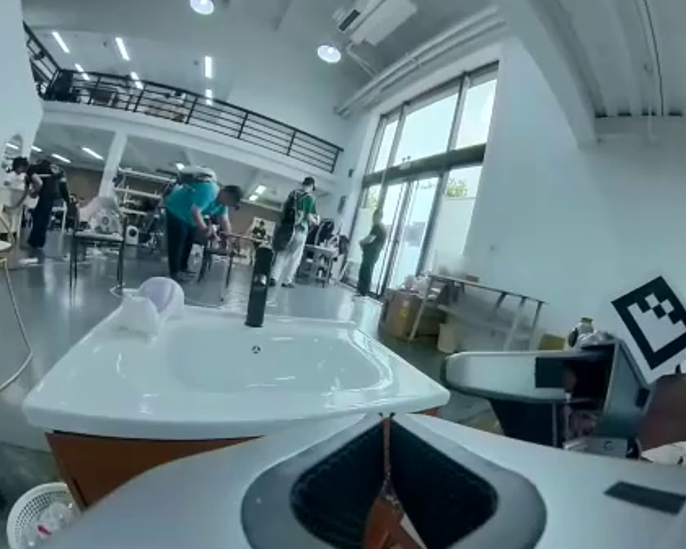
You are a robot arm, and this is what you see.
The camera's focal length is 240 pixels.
Input: Which lies at a shorter distance from the camera: the point at [453, 127] or the sink near [232, 360]?
Options: the point at [453, 127] | the sink near [232, 360]
Output: the sink near [232, 360]
Input: Which lies at a shorter distance from the camera: the point at [463, 74] or the point at [545, 140]?
Options: the point at [545, 140] | the point at [463, 74]
Output: the point at [545, 140]
Input: Which lies at a shorter distance from the camera: the point at [243, 129] or the point at [572, 188]?
Options: the point at [243, 129] | the point at [572, 188]
Output: the point at [572, 188]
Input: Which lies at a shorter distance from the camera: the point at [155, 238] or the point at [541, 318]?
Options: the point at [541, 318] | the point at [155, 238]
Output: the point at [541, 318]
Input: If you stretched a string from the sink near [232, 360] straight to the point at [541, 318], how long would it be?
Options: 2.45 m | 9.04 m | 4.71 m
Output: 2.45 m
Input: How far apart are the point at [463, 74] and the point at [155, 238] in real space, point to point?
Options: 6.17 m | 51.38 m | 12.50 m | 25.35 m
Output: 6.17 m
